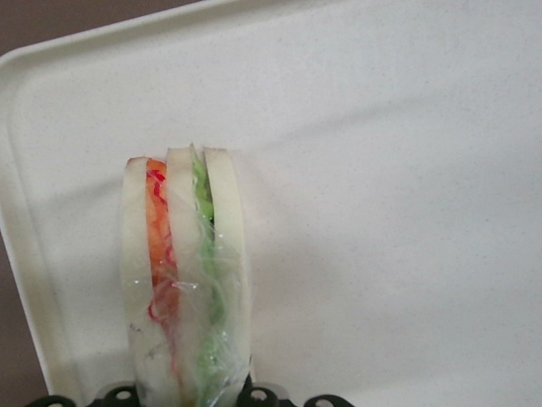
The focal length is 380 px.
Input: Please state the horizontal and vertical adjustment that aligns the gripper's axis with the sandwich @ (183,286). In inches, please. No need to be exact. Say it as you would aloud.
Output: Zero inches left, two inches up.
